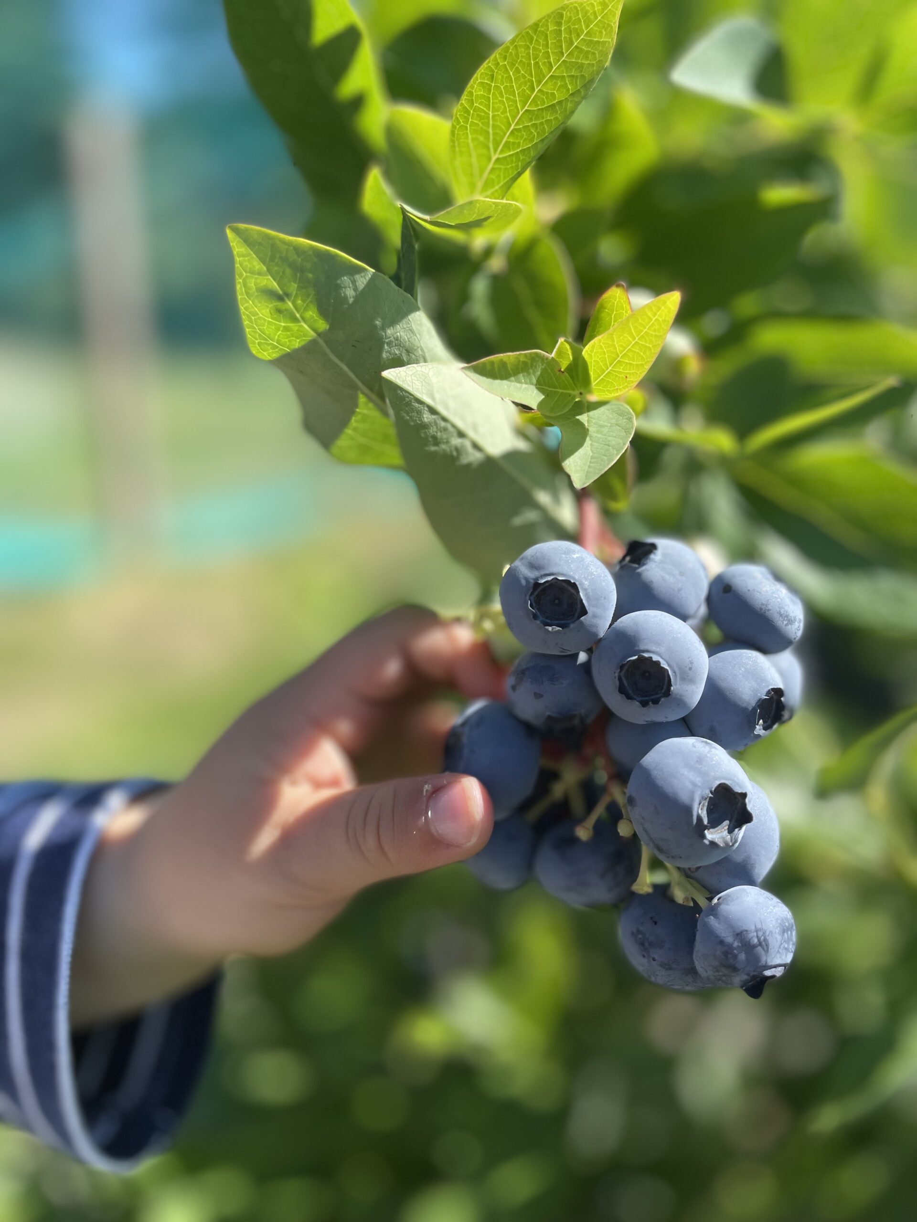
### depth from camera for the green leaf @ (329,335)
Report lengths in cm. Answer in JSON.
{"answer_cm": 20.9}

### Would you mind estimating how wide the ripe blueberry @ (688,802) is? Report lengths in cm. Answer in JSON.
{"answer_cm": 1.7}

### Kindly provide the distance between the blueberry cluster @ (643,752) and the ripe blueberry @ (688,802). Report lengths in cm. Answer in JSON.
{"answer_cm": 1.4}

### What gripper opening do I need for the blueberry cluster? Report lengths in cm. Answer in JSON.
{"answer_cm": 4.9}

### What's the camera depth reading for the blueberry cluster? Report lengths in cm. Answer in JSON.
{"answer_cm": 21.8}

